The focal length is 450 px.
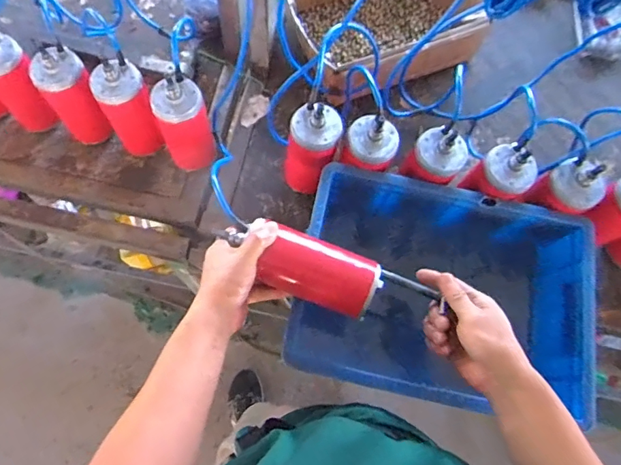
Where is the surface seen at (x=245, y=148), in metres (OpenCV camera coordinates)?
(-0.119, -0.152, 0.812)

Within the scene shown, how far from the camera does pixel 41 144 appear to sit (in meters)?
0.80

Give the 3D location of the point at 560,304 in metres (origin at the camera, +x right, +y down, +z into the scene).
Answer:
(0.364, 0.105, 0.687)

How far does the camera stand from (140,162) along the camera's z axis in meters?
0.82

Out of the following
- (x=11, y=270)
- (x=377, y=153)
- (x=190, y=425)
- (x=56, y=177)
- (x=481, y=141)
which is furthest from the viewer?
(x=11, y=270)

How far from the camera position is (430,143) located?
0.66 metres

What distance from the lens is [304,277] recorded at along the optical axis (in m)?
0.56

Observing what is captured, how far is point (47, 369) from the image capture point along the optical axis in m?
1.40

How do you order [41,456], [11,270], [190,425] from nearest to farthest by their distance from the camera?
1. [190,425]
2. [41,456]
3. [11,270]

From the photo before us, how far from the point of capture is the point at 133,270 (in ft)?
4.46

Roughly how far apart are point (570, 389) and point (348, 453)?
14.35 inches

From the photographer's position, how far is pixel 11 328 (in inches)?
55.14

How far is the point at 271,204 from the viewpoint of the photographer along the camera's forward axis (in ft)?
2.58

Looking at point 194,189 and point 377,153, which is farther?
point 194,189

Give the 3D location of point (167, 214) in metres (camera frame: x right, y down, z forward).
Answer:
(-0.251, -0.032, 0.775)

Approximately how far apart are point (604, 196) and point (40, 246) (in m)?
1.41

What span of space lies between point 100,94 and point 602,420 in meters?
1.56

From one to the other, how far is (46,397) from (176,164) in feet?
3.42

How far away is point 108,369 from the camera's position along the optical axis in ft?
4.59

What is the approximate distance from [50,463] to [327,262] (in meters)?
1.24

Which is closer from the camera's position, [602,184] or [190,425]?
[190,425]

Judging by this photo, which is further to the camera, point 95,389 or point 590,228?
point 95,389

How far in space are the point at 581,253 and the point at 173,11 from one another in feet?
2.81
